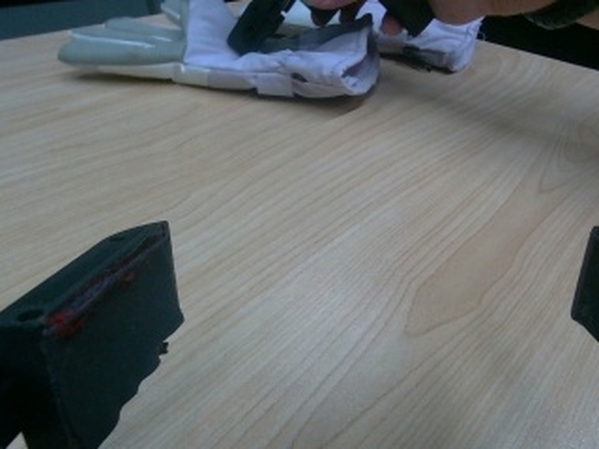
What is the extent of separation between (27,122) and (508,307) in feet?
1.005

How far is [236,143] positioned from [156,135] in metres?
0.053

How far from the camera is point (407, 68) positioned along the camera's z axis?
14.17 inches

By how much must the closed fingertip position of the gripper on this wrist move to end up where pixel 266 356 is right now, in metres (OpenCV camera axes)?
(-0.031, 0.038, 0.031)

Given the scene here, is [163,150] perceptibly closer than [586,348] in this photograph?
No

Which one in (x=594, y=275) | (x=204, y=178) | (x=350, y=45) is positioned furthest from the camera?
(x=350, y=45)

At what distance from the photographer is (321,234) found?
191 millimetres

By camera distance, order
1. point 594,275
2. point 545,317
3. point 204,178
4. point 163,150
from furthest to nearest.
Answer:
point 163,150 > point 204,178 > point 545,317 > point 594,275

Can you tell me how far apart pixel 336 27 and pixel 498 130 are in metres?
0.149

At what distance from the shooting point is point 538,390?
0.128m

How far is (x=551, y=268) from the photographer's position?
16.9cm

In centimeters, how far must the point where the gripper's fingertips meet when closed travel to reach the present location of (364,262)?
6.5

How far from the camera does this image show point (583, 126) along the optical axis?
270 mm

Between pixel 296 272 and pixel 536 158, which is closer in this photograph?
pixel 296 272

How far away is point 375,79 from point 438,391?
0.248m

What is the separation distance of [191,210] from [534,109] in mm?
259

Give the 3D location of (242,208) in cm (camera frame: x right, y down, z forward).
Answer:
(-2.8, -0.8, 20.7)

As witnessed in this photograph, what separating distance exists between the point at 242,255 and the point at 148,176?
85mm

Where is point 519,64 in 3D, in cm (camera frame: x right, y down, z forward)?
(20.9, -15.3, 36.7)

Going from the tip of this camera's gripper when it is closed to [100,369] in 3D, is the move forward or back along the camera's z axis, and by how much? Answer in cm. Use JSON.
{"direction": "back", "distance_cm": 4.5}

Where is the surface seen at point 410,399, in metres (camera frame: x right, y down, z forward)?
(0.036, 0.057, 0.128)

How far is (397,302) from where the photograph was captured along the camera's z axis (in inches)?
6.24

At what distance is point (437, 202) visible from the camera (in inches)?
8.18

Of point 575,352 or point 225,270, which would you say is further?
point 225,270

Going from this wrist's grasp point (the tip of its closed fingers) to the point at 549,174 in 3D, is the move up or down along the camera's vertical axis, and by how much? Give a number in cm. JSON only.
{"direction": "up", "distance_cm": 3.7}

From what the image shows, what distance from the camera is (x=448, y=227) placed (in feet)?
0.632

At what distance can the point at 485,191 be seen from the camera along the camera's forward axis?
214 millimetres
